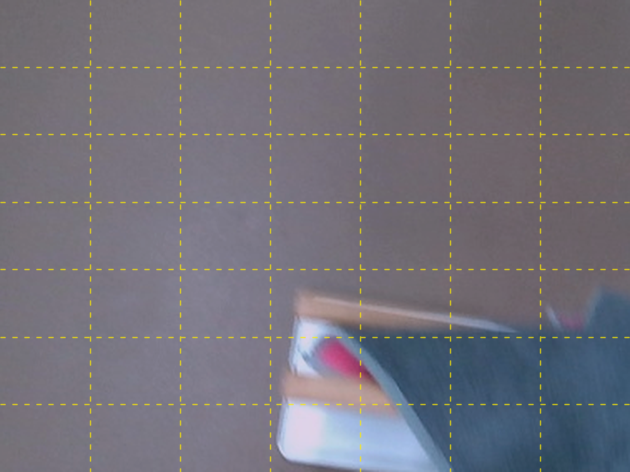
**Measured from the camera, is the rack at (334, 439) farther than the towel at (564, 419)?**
yes

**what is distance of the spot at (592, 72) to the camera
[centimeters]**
The spot at (592, 72) sits about 47.4 cm away.

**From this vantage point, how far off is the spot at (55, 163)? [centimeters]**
Estimated at 43.5 cm.

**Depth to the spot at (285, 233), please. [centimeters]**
Maybe 42.8 cm.

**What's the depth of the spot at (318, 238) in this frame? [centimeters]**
Roughly 42.8 cm from the viewpoint.

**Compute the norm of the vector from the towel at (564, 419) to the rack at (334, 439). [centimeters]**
Around 18.6 cm, point to point.

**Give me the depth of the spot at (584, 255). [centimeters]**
Depth: 43.4 cm.

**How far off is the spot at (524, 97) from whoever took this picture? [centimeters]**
About 46.5 cm from the camera.

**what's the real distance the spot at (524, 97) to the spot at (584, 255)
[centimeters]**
12.3 cm or so.

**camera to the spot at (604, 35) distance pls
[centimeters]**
I'd estimate 48.3 cm.

